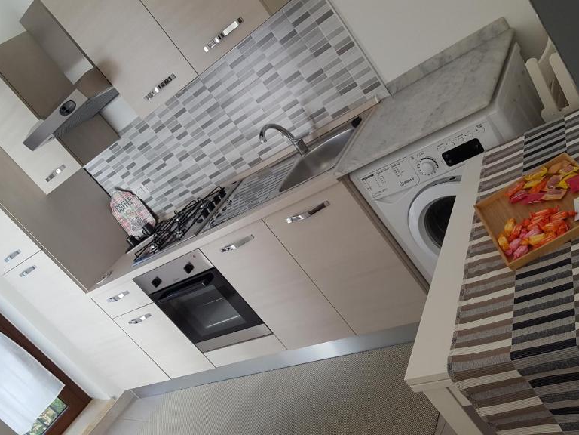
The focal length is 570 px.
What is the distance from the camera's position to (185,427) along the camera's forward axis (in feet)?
11.4

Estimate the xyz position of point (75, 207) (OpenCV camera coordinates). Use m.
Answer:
(-1.32, -0.06, 3.52)

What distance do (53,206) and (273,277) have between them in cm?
149

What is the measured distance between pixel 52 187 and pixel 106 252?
61 centimetres

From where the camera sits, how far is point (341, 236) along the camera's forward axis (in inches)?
96.5

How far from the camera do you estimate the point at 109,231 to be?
3.64 metres

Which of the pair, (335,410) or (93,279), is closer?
(335,410)

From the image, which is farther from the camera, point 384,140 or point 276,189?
point 276,189

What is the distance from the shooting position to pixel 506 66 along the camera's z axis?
2.14 m

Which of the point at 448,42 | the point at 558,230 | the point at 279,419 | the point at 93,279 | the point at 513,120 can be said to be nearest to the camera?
the point at 558,230

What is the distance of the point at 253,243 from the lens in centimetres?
268

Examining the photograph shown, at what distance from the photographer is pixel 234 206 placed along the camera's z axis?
9.31 feet

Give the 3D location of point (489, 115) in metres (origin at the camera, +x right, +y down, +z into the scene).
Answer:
(0.67, -0.34, 1.92)

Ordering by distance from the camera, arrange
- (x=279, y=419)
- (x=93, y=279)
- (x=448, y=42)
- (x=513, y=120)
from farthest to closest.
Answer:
(x=93, y=279)
(x=279, y=419)
(x=448, y=42)
(x=513, y=120)

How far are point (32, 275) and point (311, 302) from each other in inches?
72.7

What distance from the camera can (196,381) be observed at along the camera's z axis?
3.78m

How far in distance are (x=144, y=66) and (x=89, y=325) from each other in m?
1.88

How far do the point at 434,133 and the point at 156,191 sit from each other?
208cm

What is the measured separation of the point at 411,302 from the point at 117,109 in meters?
2.09

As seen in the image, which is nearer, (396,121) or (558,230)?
(558,230)

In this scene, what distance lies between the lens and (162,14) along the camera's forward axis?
245 cm

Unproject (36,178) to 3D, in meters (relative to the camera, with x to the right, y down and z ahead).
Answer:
(-1.39, -0.21, 3.13)

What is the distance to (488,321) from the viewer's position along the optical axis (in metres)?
1.05
